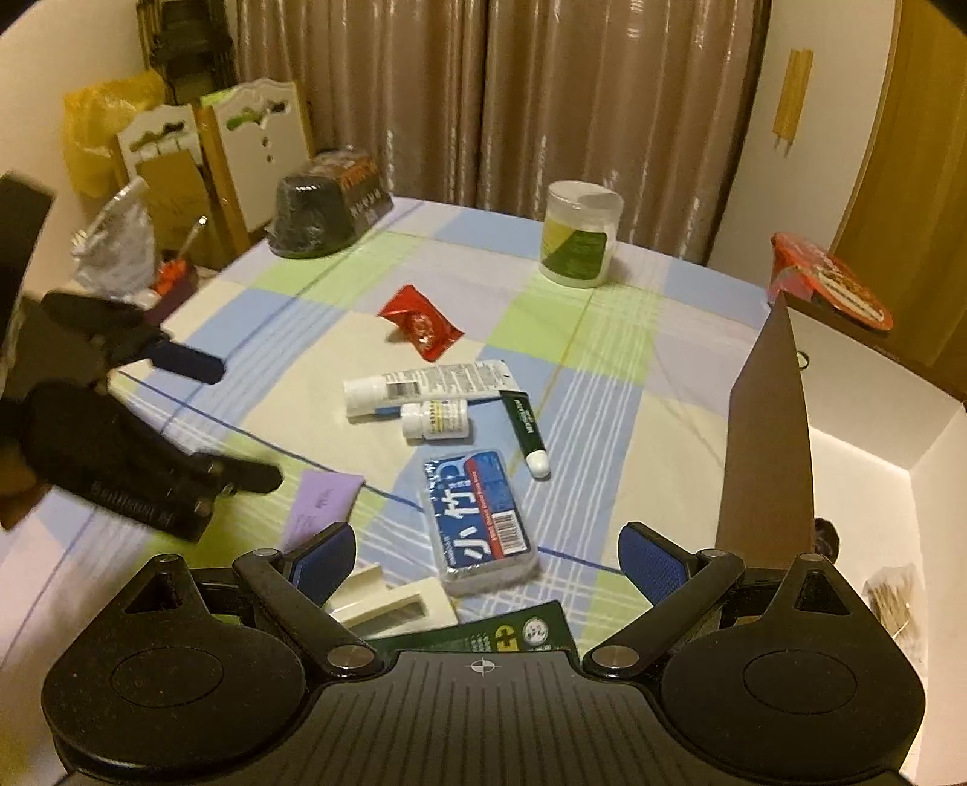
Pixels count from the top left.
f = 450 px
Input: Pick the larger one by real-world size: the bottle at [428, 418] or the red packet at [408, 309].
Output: the red packet
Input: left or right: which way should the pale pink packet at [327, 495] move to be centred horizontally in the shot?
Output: right
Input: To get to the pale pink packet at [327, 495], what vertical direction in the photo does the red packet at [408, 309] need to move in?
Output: down
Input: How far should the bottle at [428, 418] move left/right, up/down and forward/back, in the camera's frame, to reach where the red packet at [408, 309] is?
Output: left: 0.026 metres; up: 0.093 metres; forward: 0.067 metres
